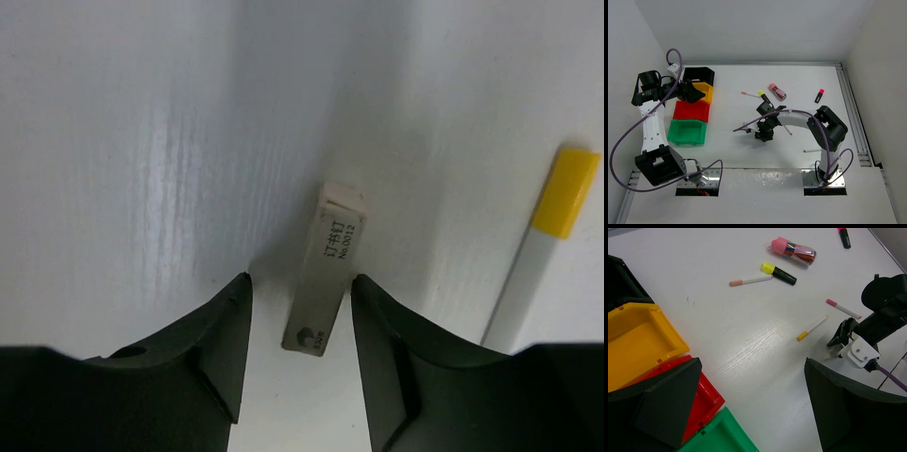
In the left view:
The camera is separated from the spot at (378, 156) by 13.0 centimetres.
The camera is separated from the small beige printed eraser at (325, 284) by 12.3 centimetres.
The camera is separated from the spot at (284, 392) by 16.7 centimetres.
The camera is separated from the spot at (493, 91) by 12.1 centimetres.
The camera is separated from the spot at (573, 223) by 12.9 centimetres.
